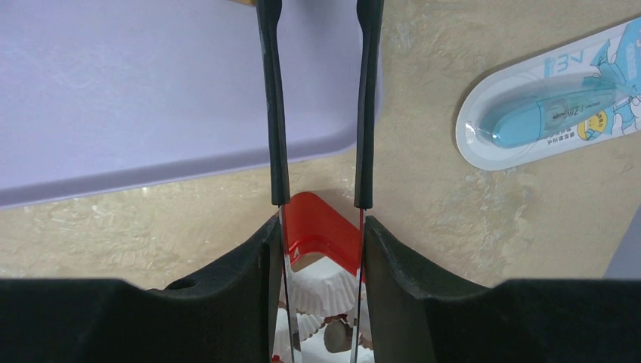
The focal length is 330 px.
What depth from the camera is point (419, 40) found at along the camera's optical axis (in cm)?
19.6

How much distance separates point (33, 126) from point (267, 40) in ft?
0.50

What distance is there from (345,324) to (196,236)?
0.439 ft

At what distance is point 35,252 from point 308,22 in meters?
0.23

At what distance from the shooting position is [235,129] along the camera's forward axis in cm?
20.0

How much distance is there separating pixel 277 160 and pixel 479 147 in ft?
0.51

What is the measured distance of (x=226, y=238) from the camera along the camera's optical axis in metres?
0.23

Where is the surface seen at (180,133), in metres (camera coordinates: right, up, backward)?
(-0.088, 0.032, -0.197)

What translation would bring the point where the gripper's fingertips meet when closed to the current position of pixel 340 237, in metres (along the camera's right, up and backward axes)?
(0.010, -0.015, -0.049)

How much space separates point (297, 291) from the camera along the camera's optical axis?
0.23 m

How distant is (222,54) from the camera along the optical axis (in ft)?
0.60

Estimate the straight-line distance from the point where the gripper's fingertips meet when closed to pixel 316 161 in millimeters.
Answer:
77

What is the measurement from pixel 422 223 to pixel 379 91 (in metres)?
0.11

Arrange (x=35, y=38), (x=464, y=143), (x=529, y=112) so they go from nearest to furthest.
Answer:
1. (x=35, y=38)
2. (x=529, y=112)
3. (x=464, y=143)

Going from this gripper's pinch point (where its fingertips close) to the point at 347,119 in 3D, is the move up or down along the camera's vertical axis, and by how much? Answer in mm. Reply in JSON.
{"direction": "up", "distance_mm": 57}

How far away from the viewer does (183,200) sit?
8.62 inches

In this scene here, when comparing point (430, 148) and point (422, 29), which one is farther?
point (430, 148)

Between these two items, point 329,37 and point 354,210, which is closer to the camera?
point 329,37

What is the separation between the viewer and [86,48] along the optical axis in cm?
17.2

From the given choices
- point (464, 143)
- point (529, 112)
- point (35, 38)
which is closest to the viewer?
point (35, 38)

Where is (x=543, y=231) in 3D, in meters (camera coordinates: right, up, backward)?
(0.182, -0.038, -0.274)

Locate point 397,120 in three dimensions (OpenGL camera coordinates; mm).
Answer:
(47, 43, -215)

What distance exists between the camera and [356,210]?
24.0cm

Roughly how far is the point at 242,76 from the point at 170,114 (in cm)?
4.8

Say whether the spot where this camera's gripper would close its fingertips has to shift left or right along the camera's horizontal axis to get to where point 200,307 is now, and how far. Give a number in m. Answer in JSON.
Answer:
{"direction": "left", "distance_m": 0.017}

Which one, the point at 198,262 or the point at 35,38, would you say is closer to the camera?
the point at 35,38

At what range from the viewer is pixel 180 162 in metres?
0.20
